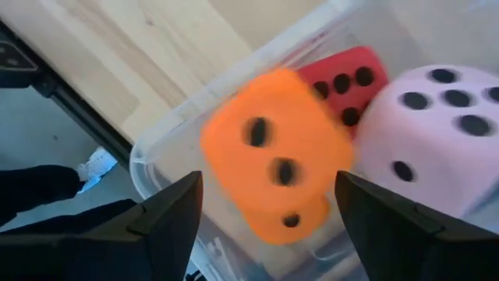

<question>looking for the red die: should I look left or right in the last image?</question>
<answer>right</answer>
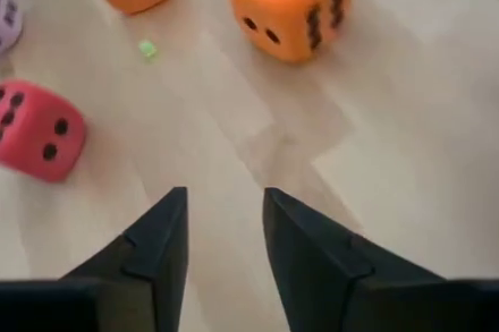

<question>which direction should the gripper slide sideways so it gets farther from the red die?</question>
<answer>right</answer>
